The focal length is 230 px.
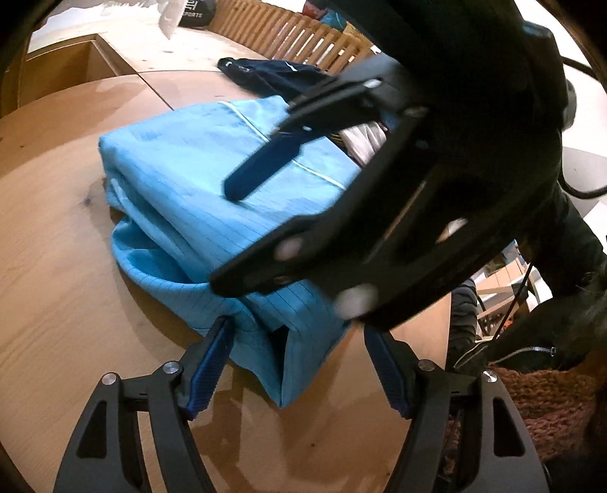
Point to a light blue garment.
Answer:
(182,178)

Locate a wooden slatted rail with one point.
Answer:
[303,40]

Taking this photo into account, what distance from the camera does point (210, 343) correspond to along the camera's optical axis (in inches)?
3.59

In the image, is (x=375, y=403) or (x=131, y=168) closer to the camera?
(x=131, y=168)

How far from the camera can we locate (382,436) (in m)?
0.174

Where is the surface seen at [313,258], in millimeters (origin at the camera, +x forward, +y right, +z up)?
(74, 4, -1)

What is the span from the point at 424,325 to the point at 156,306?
341mm

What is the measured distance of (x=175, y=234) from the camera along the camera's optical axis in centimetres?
13.1

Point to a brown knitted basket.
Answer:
[550, 409]

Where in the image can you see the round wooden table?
(56, 266)

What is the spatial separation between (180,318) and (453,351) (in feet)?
1.685

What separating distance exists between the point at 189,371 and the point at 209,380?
1.0 cm

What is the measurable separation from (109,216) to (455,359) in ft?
1.999

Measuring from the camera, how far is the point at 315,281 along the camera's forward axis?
80 mm

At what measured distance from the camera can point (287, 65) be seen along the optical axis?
460 millimetres

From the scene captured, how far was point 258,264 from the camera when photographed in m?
0.087

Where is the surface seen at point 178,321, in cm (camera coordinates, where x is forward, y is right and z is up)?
(14.3, -8.6, -4.6)

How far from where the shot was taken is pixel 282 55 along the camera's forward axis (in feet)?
2.542

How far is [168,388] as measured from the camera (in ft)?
0.204

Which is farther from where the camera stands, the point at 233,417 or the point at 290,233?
the point at 233,417

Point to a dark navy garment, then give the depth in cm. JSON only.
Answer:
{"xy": [265, 75], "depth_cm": 40.6}
